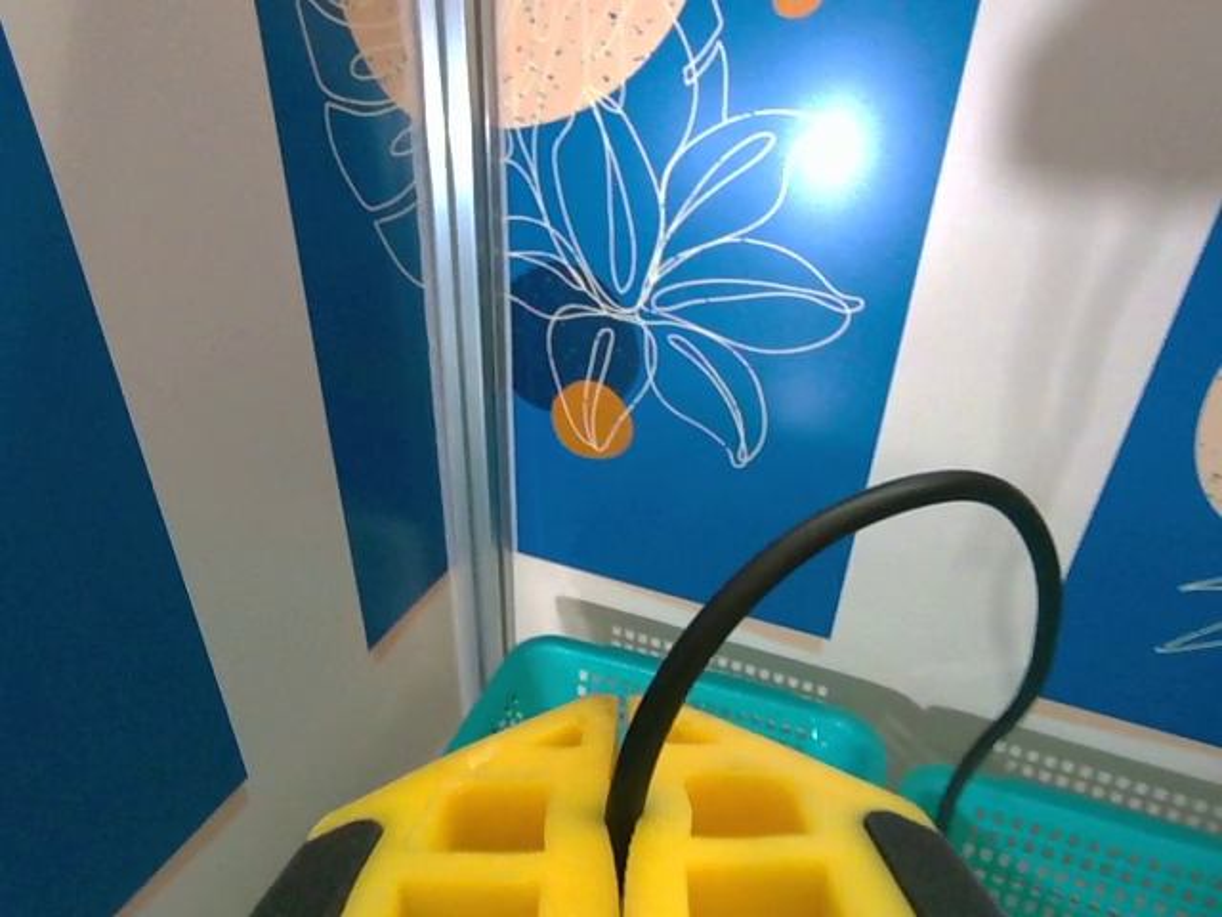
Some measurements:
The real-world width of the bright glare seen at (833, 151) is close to 3.8 cm.
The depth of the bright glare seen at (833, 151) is 39.5 cm.
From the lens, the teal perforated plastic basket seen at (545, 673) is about 54.9 cm away.
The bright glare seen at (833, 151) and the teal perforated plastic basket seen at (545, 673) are 39.2 cm apart.
